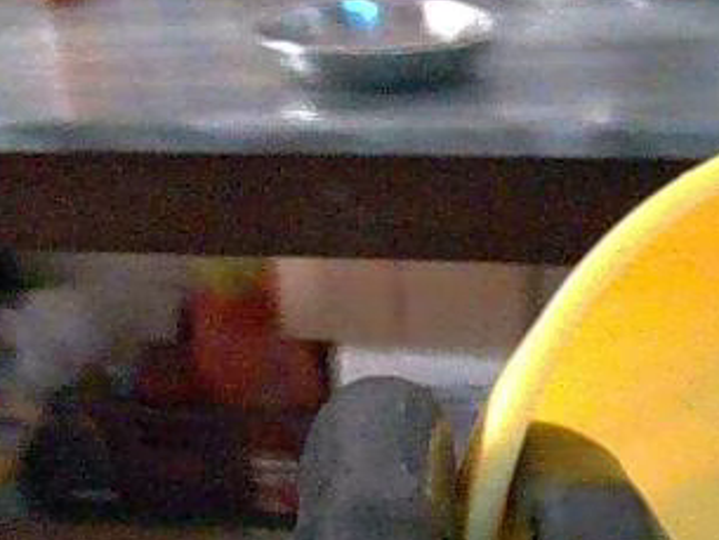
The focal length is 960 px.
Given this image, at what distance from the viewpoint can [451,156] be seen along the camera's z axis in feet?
1.742

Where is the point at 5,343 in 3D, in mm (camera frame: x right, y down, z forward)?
(-438, 92, 1199)

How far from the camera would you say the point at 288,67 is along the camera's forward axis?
64.1 cm

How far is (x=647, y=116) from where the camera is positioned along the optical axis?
1.711 ft

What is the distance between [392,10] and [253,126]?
0.180 metres

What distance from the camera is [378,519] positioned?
6.9cm

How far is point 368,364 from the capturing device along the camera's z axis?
1.112 meters

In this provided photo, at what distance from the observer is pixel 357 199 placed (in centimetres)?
55.7

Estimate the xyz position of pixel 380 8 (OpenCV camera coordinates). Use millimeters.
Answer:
(15, -176, 672)

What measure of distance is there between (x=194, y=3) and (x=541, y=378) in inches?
32.86

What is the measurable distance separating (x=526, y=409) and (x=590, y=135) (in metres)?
0.452

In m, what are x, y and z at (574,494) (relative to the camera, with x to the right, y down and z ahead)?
(0.017, 0.018, 0.075)

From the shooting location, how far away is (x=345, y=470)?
76mm

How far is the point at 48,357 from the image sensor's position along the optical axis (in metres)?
1.208

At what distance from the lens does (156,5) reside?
865 mm
